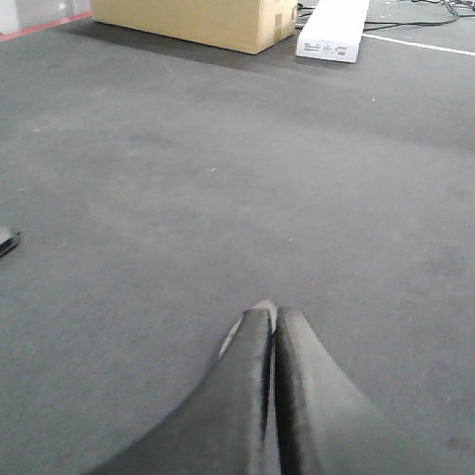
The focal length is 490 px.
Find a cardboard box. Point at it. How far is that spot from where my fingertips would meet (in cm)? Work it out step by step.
Where the fingertips would meet: at (273, 344), depth ≈ 12.0 cm
Cardboard box: at (240, 25), depth ≈ 109.4 cm
Forward = object depth - fingertip depth = 109.4 - 12.0 = 97.4 cm
Right of the fingertips ≈ -7.2 cm
Down from the fingertips ≈ -46.9 cm
Straight-line distance = sqrt(forward^2 + right^2 + down^2) = sqrt(97.4^2 + (-7.2)^2 + (-46.9)^2) = 108.3 cm
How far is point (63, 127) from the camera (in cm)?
73.8
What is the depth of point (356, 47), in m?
1.112
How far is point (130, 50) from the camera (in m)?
1.077
